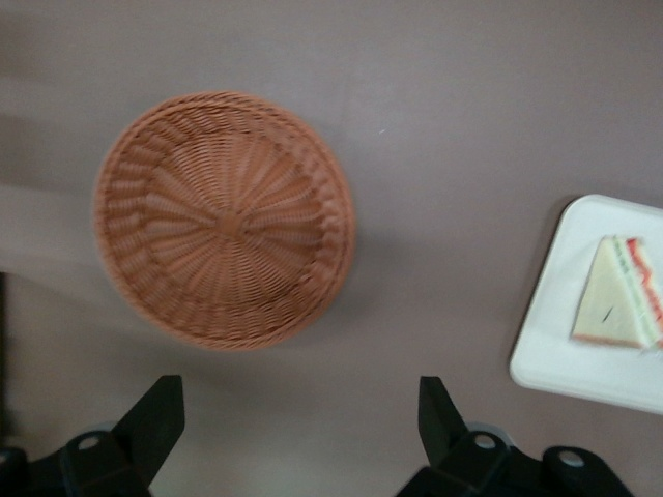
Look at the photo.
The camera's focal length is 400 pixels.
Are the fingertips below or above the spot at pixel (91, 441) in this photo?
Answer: Above.
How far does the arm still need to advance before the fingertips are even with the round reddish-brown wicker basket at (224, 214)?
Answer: About 0.332 m.
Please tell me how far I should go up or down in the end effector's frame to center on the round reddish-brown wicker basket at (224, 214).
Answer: 0.045 m up.
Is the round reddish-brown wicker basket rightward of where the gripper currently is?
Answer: No.
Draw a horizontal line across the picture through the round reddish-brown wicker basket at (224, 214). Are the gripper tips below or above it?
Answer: Below.
